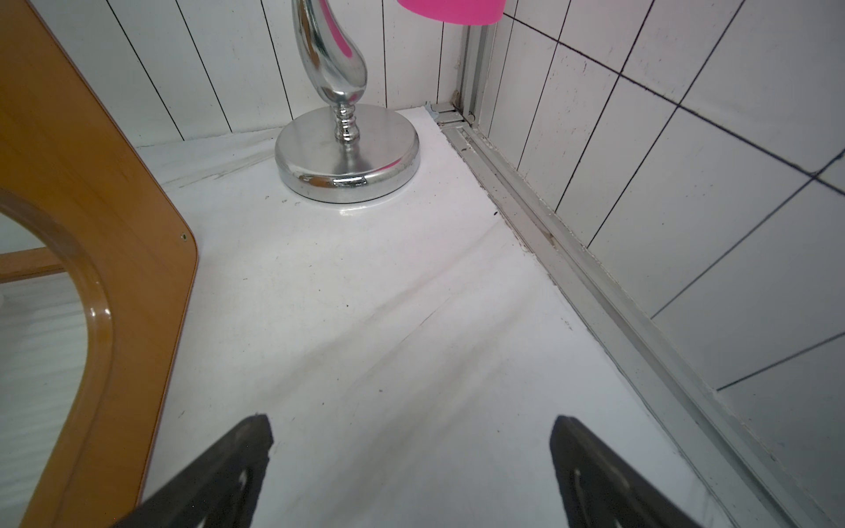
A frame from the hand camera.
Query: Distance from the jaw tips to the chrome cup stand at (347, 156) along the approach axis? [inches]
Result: 9.5
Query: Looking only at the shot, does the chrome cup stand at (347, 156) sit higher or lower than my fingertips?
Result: higher
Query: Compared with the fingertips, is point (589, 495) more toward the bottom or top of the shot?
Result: bottom
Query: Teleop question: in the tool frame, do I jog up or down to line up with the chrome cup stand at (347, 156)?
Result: up
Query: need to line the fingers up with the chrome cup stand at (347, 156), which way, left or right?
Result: left
